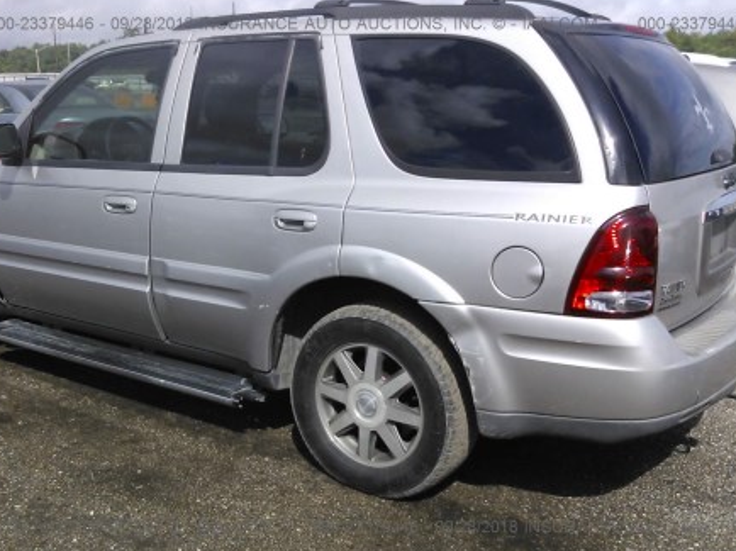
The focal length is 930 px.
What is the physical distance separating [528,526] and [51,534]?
1781mm

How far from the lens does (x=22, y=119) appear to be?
4.76 metres

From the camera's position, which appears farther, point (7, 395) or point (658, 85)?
point (7, 395)

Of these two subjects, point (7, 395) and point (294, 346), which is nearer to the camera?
point (294, 346)

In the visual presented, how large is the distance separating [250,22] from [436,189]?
1.27m

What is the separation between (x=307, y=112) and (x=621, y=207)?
132 centimetres

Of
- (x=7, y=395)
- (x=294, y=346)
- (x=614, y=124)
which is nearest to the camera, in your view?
(x=614, y=124)

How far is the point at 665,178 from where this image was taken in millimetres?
3354

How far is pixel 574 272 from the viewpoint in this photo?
3.13 m

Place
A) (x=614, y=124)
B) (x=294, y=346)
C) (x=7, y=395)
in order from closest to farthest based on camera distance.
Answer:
(x=614, y=124)
(x=294, y=346)
(x=7, y=395)

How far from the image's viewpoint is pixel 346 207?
140 inches

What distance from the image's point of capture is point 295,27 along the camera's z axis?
391 cm

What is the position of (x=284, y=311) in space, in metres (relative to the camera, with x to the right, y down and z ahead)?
(-0.34, 0.15, 3.79)

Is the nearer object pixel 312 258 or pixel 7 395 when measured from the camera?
pixel 312 258

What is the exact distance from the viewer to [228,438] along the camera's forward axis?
4.27m

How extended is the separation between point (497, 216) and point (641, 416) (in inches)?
32.8

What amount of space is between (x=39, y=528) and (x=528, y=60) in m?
2.46

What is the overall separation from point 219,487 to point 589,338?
1609 millimetres

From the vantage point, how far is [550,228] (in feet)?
10.4

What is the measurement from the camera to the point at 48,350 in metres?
4.50

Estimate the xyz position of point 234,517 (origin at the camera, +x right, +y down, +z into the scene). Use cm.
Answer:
(-51, 93, 350)

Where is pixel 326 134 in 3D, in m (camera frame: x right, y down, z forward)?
(-0.17, -0.55, 3.70)

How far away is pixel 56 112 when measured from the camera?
463 cm
